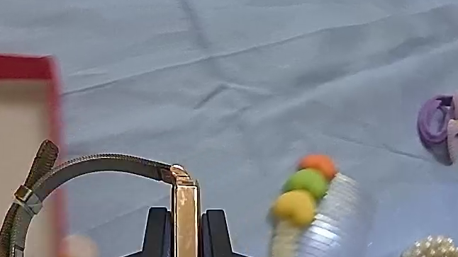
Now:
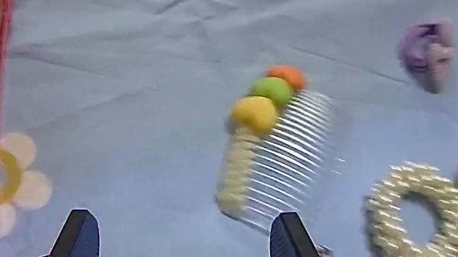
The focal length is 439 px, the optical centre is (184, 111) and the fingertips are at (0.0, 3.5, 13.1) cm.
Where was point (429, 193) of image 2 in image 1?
out of view
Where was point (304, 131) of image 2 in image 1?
[337, 219]
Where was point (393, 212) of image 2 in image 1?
out of view
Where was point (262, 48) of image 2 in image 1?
[296, 137]
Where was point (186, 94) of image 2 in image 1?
[230, 190]
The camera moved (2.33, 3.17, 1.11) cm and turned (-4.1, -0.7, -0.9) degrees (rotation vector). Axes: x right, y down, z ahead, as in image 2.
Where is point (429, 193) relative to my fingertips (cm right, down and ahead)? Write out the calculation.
Match in image 1: out of view, so can't triangulate
Depth ≈ 19.7 cm
Right of the camera ≈ 12.6 cm
Down from the camera ≈ 4.2 cm
Offset = (right, down, depth) - fingertips = (12.6, 4.2, 19.7) - (0.0, 3.5, 13.1) = (12.6, 0.7, 6.6) cm
Between the fingers? no
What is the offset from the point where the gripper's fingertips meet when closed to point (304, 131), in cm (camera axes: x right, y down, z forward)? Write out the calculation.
Match in image 1: (337, 219)
Lens distortion: too large to triangulate
Depth ≈ 20.5 cm
Right of the camera ≈ 5.8 cm
Down from the camera ≈ 1.0 cm
Offset = (right, down, depth) - fingertips = (5.8, 1.0, 20.5) - (0.0, 3.5, 13.1) = (5.8, -2.5, 7.4) cm
Between the fingers? no
